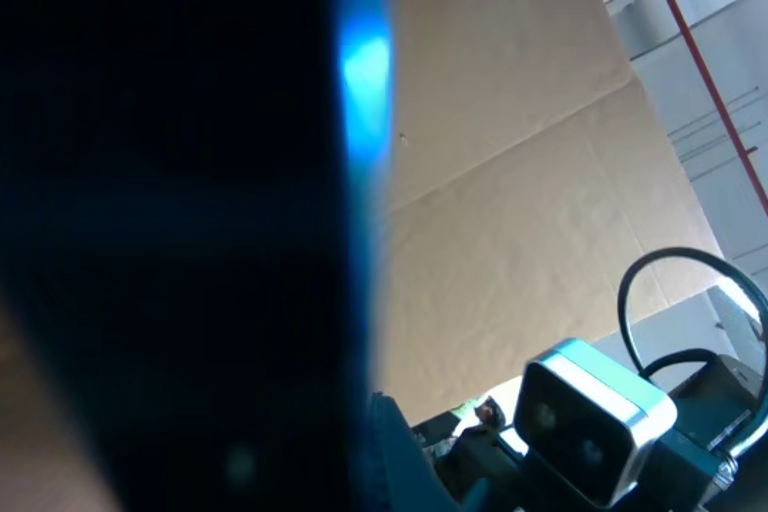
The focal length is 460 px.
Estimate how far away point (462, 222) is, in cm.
85.4
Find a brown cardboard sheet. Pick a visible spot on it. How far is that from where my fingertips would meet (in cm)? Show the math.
Where the fingertips would meet: at (347, 419), depth ≈ 9.5 cm
Brown cardboard sheet: at (542, 192), depth ≈ 83.3 cm
Forward = object depth - fingertip depth = 83.3 - 9.5 = 73.8 cm
Right of the fingertips ≈ 34.5 cm
Down from the fingertips ≈ -14.9 cm
Total distance = √(forward² + right² + down²) = √(73.8² + 34.5² + (-14.9)²) = 82.8 cm
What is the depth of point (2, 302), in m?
0.330
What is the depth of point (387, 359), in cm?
92.0
